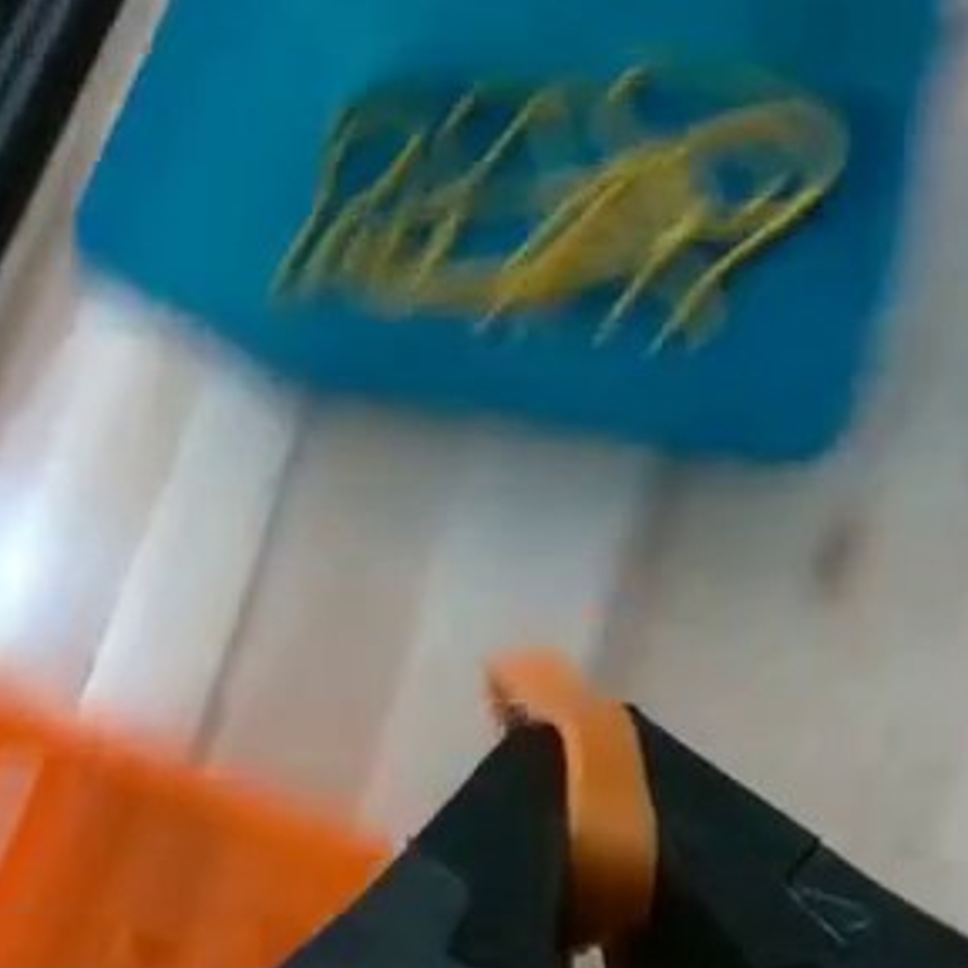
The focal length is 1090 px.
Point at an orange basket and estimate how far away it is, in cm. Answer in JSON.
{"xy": [15, 852], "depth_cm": 27.4}
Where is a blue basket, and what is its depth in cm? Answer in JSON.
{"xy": [307, 25], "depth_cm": 30.6}
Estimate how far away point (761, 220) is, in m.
0.268
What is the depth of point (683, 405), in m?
0.227
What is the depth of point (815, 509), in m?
0.247
